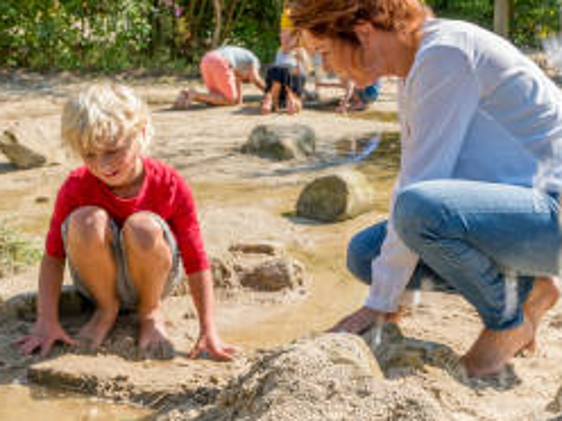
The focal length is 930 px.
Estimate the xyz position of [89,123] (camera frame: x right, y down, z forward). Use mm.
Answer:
(-610, -282, 3067)

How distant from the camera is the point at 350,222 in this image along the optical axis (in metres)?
5.43

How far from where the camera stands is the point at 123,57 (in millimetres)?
12926

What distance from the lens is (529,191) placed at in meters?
2.89

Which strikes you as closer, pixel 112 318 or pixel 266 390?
pixel 266 390

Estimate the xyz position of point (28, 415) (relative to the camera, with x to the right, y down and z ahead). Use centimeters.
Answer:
(-79, 64, 303)

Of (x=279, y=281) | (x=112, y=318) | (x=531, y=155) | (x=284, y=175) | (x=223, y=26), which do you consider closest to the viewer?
(x=531, y=155)

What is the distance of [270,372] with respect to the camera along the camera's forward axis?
98.5 inches

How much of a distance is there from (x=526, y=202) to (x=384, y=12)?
29.1 inches

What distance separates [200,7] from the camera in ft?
45.6

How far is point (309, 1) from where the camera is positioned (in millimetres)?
2814

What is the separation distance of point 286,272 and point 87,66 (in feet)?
30.7

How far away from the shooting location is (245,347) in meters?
3.58

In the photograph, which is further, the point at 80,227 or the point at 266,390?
the point at 80,227

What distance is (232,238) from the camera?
5.11 metres

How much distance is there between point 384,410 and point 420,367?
0.67 m

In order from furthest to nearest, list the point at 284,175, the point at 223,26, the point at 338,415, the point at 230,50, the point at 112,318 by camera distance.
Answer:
the point at 223,26 > the point at 230,50 > the point at 284,175 > the point at 112,318 > the point at 338,415

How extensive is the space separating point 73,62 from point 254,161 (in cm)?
620

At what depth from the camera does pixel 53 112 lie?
984 cm

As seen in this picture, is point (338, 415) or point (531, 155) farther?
point (531, 155)

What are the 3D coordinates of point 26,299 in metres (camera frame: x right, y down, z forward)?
(-1.00, 0.35, 3.81)

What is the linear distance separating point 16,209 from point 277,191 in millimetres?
1644

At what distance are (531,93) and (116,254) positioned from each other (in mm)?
1566
